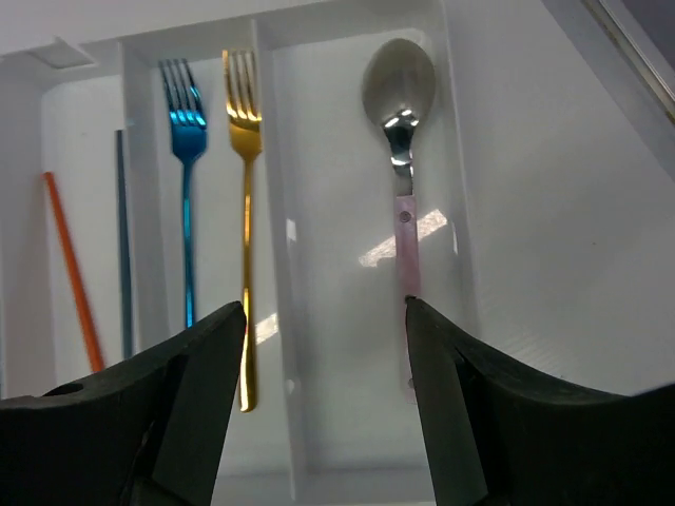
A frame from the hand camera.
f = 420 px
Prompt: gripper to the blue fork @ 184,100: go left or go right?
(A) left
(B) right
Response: (A)

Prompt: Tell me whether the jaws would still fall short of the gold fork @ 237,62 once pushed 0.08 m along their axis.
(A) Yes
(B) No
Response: (A)

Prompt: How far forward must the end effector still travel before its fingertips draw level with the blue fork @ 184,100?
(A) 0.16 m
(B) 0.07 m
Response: (A)

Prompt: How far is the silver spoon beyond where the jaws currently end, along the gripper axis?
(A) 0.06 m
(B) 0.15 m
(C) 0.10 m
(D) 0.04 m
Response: (B)

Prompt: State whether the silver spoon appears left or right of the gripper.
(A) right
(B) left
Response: (A)

